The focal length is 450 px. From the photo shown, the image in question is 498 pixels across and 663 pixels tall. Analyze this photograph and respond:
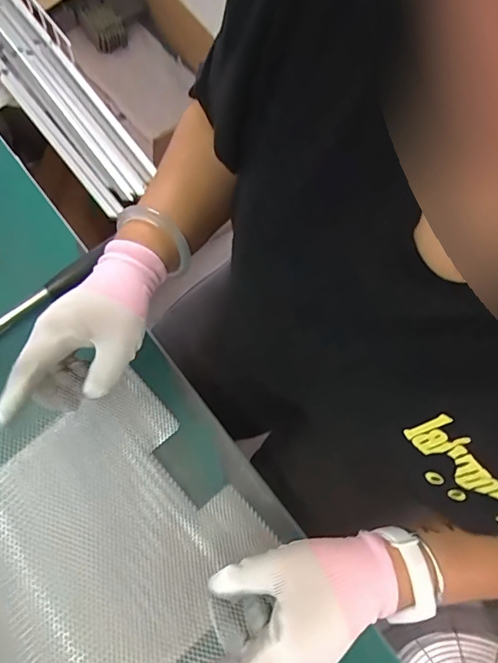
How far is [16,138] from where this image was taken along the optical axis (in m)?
1.19

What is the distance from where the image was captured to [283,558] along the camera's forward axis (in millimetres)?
313

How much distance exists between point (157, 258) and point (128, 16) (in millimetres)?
982

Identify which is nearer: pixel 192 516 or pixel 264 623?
pixel 264 623

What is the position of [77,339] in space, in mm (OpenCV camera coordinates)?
(-133, 8, 339)

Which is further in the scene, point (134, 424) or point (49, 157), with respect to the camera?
point (49, 157)

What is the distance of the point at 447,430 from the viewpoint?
264mm

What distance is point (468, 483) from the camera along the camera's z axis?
0.27 metres

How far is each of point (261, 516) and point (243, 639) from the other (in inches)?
5.27

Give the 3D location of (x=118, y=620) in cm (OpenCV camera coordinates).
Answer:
(-11.6, 25.6, 36.4)

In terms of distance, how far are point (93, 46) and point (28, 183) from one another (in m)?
0.74

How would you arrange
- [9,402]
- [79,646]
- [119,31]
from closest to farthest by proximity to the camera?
[9,402] < [79,646] < [119,31]

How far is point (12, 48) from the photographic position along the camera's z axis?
0.78 metres

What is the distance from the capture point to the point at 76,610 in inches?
14.25

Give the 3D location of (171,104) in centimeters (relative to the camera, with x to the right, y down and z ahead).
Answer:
(-19.5, -54.8, 114.5)

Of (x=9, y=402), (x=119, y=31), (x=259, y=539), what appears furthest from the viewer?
(x=119, y=31)

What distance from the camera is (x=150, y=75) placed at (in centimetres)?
111.6

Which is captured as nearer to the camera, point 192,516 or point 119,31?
point 192,516

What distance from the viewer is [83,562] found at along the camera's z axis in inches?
15.14

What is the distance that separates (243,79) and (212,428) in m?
0.30

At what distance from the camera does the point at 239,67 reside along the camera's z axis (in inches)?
10.84

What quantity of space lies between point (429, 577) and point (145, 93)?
115.0cm

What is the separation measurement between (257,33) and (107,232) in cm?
91.6
